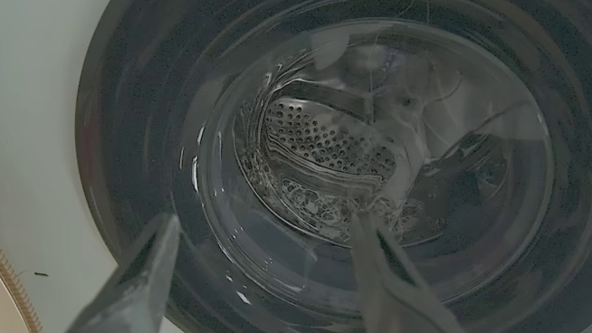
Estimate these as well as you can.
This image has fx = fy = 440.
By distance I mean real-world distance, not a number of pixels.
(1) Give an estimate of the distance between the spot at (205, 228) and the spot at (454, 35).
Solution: 0.272 metres
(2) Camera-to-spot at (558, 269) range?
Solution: 0.385 metres
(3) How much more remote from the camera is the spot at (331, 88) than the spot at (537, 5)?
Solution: 0.081 metres
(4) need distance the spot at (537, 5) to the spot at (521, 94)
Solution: 0.065 metres
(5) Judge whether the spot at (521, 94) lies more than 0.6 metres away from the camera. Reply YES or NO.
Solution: NO
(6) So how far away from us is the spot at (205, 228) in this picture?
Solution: 0.431 metres
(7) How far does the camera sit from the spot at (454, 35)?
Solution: 0.328 metres
